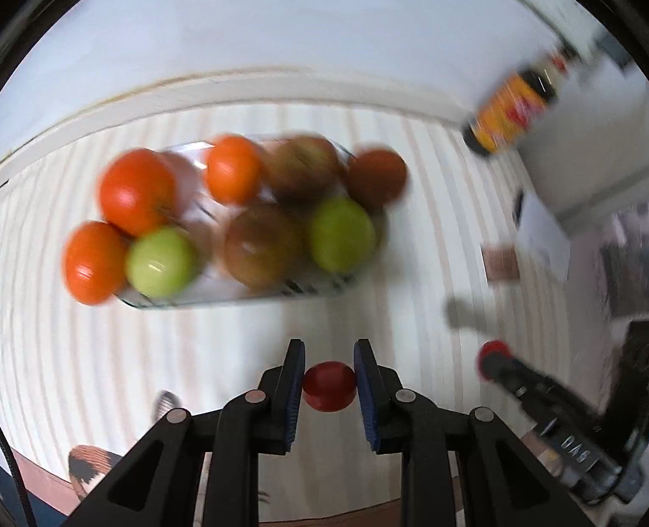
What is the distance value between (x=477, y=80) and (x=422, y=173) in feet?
0.555

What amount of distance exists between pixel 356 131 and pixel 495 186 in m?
0.227

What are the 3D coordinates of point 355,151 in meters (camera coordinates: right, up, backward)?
(0.035, 0.131, -0.283)

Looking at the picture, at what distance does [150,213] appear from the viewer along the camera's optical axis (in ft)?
0.490

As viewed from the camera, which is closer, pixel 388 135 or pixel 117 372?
pixel 117 372

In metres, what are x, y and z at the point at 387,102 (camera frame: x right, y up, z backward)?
(0.082, 0.214, -0.291)

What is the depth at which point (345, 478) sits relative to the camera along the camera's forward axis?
7.49 inches

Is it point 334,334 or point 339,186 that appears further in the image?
point 334,334

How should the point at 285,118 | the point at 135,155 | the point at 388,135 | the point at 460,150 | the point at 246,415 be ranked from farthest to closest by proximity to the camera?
1. the point at 460,150
2. the point at 388,135
3. the point at 285,118
4. the point at 135,155
5. the point at 246,415

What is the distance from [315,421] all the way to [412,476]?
19.3cm

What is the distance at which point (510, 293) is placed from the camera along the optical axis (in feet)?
0.921

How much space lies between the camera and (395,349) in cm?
23.4

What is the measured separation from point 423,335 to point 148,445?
0.816ft

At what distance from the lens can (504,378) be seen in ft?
0.482

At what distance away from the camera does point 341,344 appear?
22.6 centimetres

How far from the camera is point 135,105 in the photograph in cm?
21.1

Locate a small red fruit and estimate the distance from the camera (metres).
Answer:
(329, 386), 0.105 metres

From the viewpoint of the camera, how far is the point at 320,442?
0.649ft

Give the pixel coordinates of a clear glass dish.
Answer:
(240, 302)
